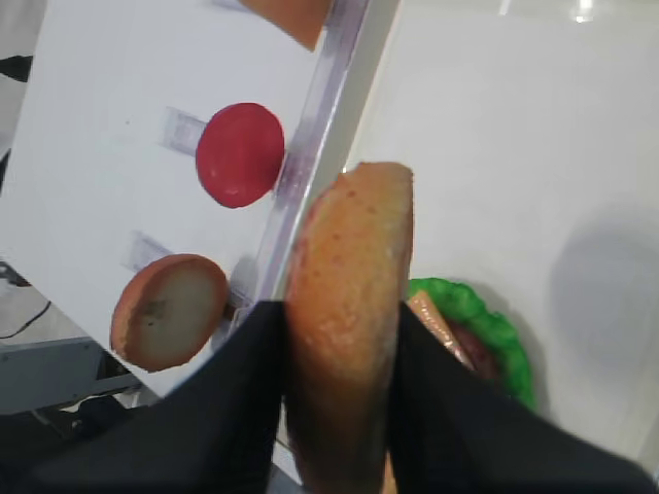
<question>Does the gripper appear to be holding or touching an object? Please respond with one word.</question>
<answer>Yes</answer>
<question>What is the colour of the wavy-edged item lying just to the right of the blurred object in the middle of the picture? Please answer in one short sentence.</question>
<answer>The wavy-edged item is green.</answer>
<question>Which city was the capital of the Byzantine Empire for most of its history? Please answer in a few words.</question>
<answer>Constantinople, now Istanbul</answer>
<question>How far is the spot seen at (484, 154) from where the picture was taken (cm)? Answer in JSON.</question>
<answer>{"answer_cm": 32.6}</answer>
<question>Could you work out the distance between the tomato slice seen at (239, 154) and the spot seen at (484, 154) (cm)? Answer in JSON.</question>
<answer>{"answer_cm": 17.0}</answer>
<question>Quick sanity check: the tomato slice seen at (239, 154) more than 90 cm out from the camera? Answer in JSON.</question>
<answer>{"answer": false}</answer>
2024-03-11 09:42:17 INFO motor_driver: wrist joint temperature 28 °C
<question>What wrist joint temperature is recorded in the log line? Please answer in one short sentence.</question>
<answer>The recorded wrist joint temperature is 28 °C.</answer>
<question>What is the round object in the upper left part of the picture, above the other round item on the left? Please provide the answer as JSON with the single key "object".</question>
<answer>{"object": "a red disc resembling a tomato slice"}</answer>
